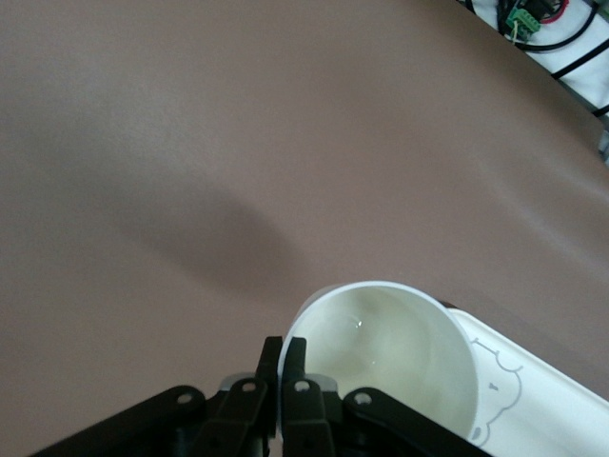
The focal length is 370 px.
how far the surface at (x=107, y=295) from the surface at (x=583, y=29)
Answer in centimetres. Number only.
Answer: 47.7
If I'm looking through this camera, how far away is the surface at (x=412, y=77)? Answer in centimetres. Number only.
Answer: 32.3
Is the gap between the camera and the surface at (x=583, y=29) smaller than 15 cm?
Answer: no
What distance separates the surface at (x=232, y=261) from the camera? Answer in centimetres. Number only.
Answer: 31.6
